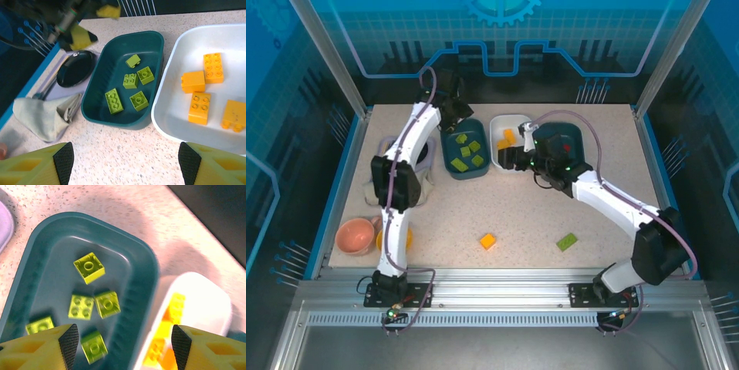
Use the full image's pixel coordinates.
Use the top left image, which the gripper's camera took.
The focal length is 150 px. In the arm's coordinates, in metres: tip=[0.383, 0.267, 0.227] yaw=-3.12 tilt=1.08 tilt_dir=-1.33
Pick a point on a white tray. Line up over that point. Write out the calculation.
White tray: at (184, 49)
Going straight down, the gripper lands at: (173, 177)
Gap right in the picture: about 0.075 m
Gap up in the picture: about 0.241 m
Picture right, in the arm's axes = (cos(yaw), sin(yaw)) = (cos(-3.12), sin(-3.12)) = (-1.000, -0.022)
Picture up, in the arm's axes = (-sin(yaw), cos(yaw)) = (0.022, -1.000)
Move = gap right * picture right + gap up * picture up = 0.075 * (-1.000, -0.022) + 0.241 * (0.022, -1.000) = (-0.070, -0.243) m
Target = tip + move = (0.383, 0.267) + (-0.070, -0.243) = (0.313, 0.024) m
Length of the move = sqrt((-0.070)^2 + (-0.243)^2) = 0.253 m
Lined up before the move (within 0.02 m)? 0.253 >= 0.02, so no
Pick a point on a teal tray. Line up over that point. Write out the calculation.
Teal tray: at (150, 45)
Going straight down, the gripper lands at: (173, 177)
Gap right in the picture: about 0.002 m
Gap up in the picture: about 0.301 m
Picture right, in the arm's axes = (cos(yaw), sin(yaw)) = (cos(-3.12), sin(-3.12)) = (-1.000, -0.022)
Picture up, in the arm's axes = (-sin(yaw), cos(yaw)) = (0.022, -1.000)
Move = gap right * picture right + gap up * picture up = 0.002 * (-1.000, -0.022) + 0.301 * (0.022, -1.000) = (0.005, -0.301) m
Target = tip + move = (0.383, 0.267) + (0.005, -0.301) = (0.388, -0.034) m
Length of the move = sqrt(0.005^2 + (-0.301)^2) = 0.301 m
Lined up before the move (within 0.02 m)? 0.301 >= 0.02, so no
